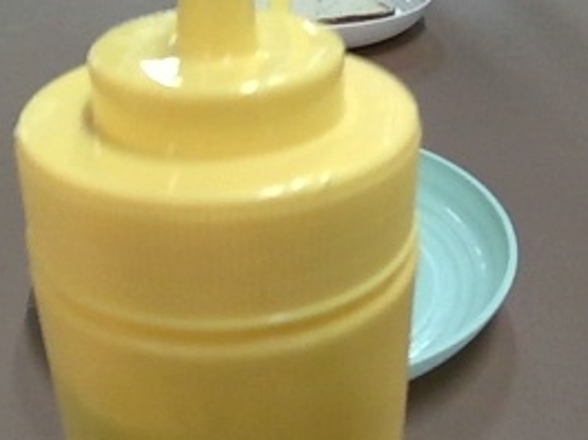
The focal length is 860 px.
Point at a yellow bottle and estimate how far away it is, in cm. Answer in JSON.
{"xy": [218, 178], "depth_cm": 11.5}
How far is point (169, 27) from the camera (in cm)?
12.9
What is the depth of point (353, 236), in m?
0.123
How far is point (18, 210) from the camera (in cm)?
42.5
